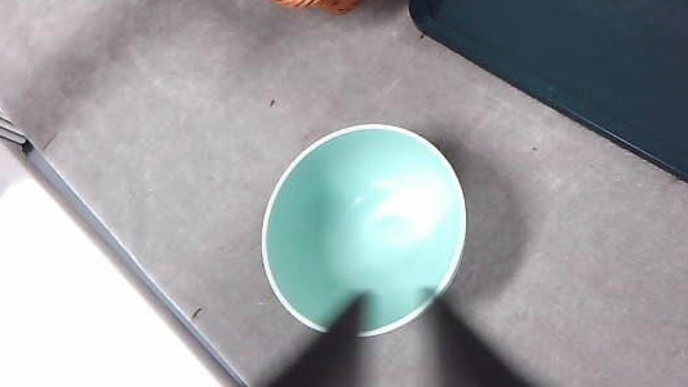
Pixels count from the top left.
Going by the picture, should the dark teal tray at pixel [633, 3] be shifted right or left to make it less off-centre?
A) left
B) right
-> A) left
If the camera had to face away from the dark teal tray at pixel [633, 3], which way would it rotate, right or left?
A) right
B) left
-> B) left
